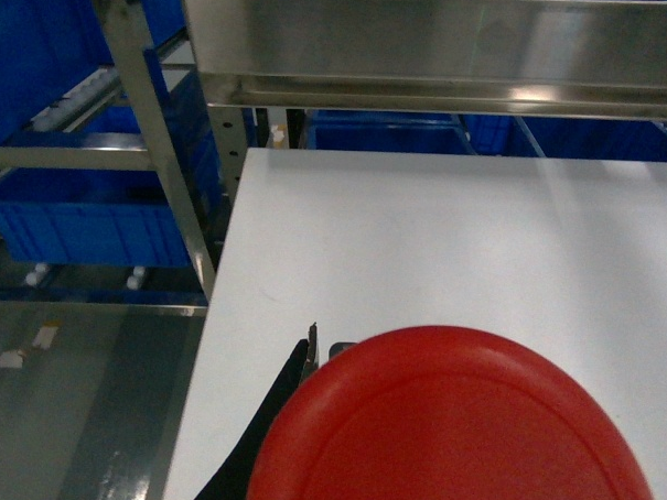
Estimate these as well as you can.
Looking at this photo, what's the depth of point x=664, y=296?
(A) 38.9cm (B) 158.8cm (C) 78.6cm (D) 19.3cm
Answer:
A
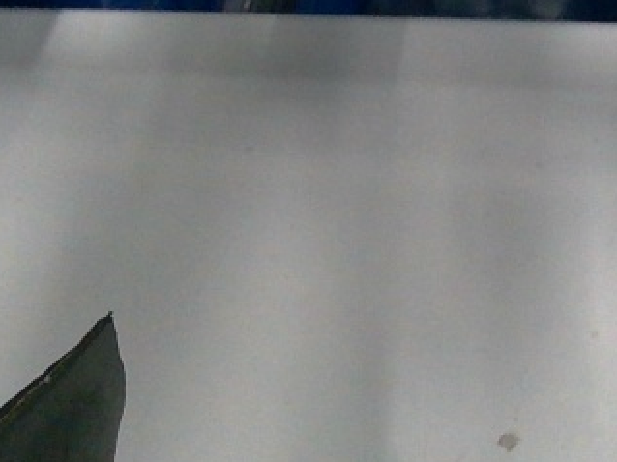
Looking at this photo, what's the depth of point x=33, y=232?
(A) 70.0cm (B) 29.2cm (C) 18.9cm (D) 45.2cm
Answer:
B
